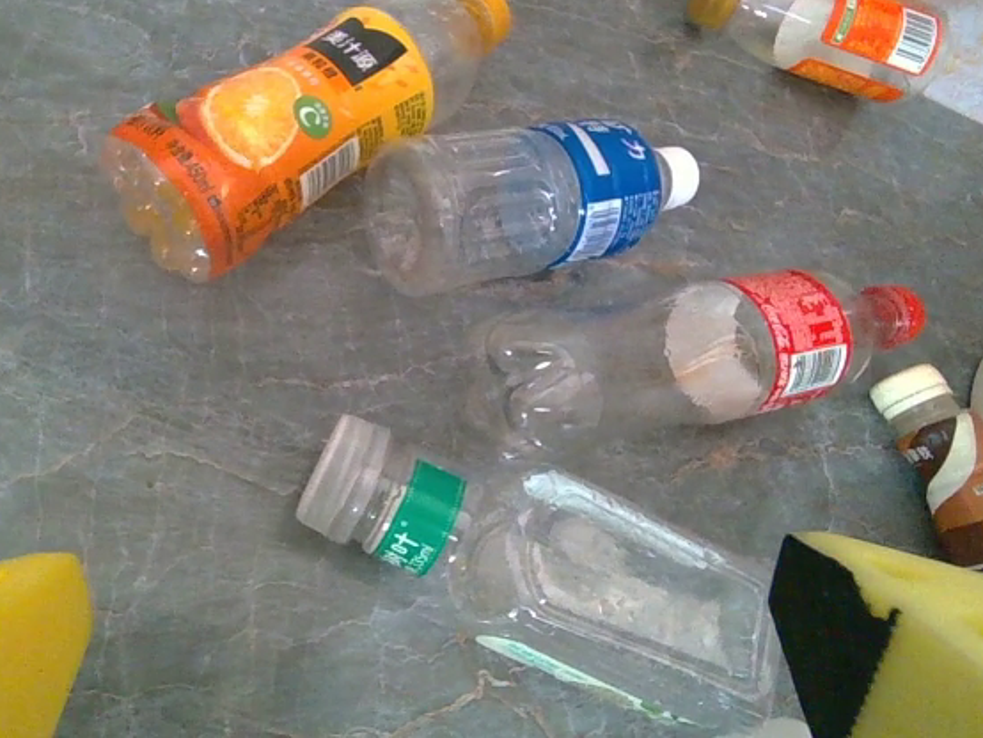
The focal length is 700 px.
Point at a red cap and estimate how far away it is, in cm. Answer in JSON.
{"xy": [898, 307], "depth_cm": 33.7}
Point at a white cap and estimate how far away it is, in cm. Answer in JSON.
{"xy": [682, 162], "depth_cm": 33.1}
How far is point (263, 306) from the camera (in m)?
0.28
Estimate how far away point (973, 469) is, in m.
0.32
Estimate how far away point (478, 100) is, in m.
0.37
